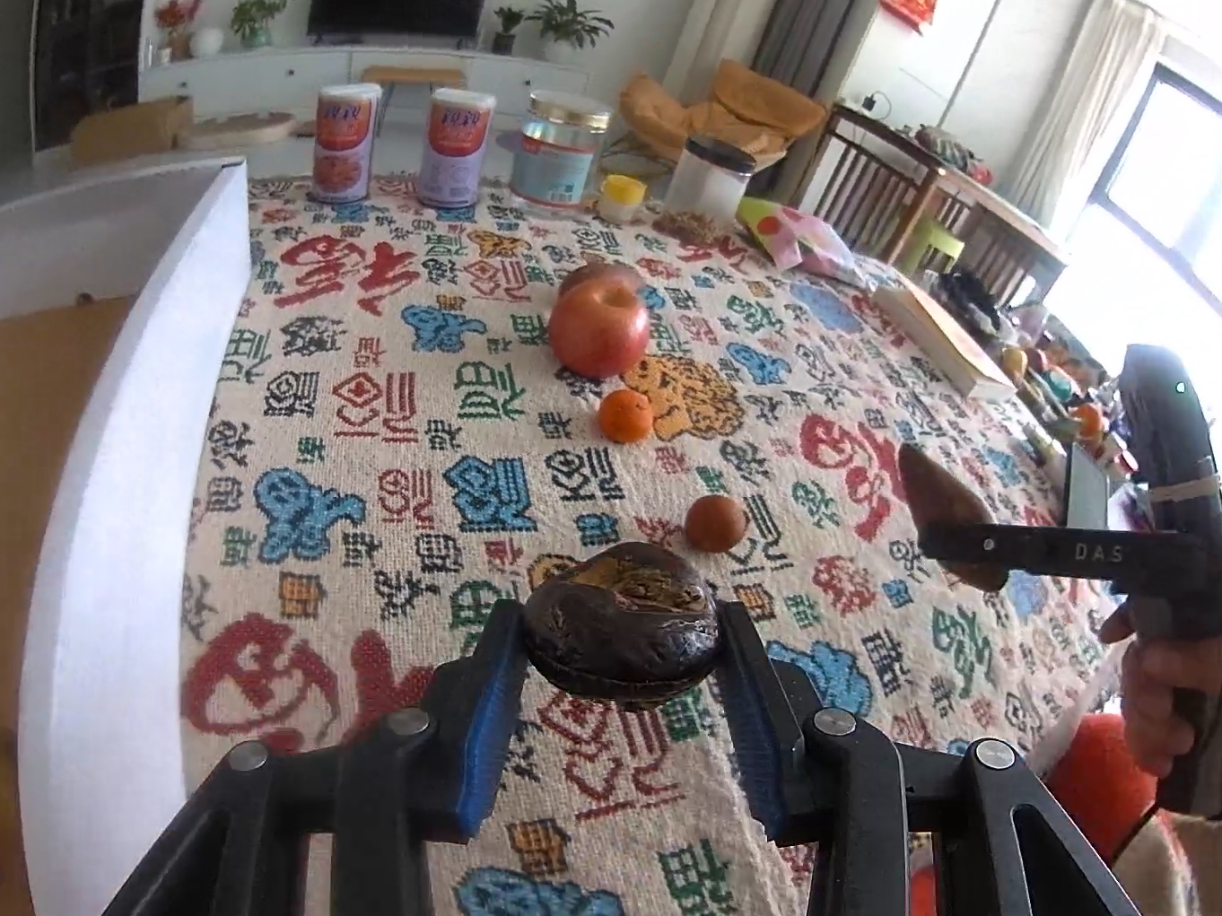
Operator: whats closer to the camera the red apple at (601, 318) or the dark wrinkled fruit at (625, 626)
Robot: dark wrinkled fruit
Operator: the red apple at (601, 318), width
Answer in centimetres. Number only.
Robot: 6.5
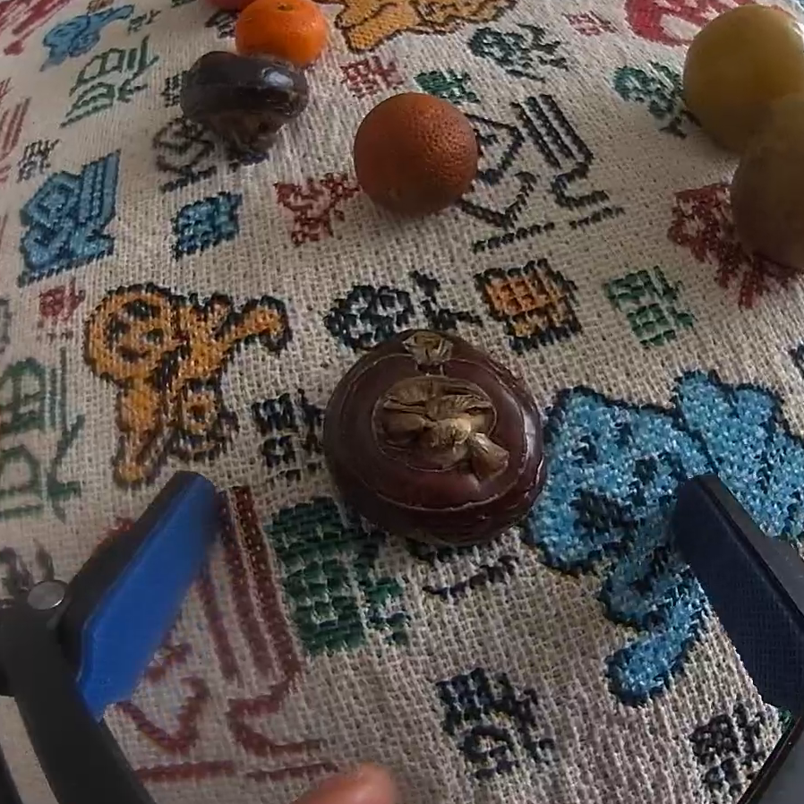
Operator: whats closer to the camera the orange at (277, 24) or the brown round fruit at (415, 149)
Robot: brown round fruit
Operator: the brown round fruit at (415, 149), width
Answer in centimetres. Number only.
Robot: 3.0
